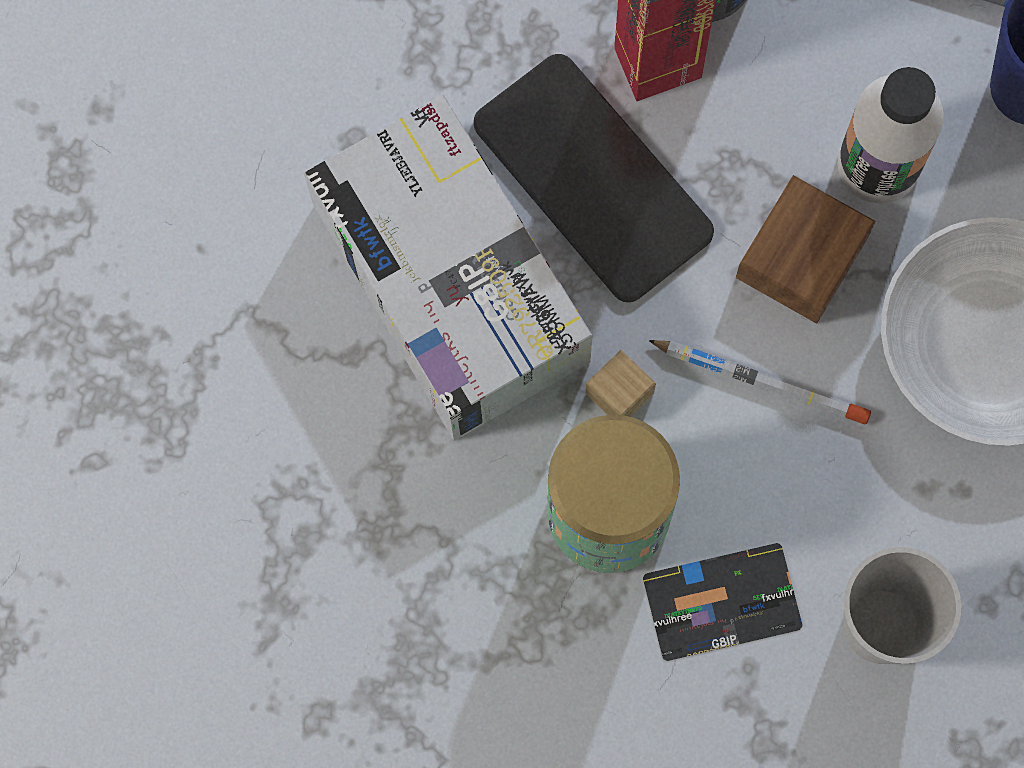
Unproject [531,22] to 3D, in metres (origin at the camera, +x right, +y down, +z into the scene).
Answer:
(0.012, -0.230, 1.506)

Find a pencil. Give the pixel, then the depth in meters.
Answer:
(764, 381), 1.439 meters

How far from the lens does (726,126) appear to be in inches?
58.56

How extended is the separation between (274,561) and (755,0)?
18.42 inches

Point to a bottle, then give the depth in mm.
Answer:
(890, 136), 1379 mm

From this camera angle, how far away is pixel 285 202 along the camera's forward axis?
1.479 metres

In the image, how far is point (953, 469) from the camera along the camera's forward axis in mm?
1434

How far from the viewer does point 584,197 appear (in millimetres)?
1469

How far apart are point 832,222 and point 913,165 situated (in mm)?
61

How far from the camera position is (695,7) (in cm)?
137.2

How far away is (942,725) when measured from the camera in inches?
55.02

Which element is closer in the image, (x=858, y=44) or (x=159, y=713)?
(x=159, y=713)

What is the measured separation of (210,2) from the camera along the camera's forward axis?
4.959 feet

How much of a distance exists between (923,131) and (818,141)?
0.117 m

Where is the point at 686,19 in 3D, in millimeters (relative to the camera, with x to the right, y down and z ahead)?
(102, -213, 1385)

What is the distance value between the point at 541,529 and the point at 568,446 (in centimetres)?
11.4

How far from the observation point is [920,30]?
150.1 cm
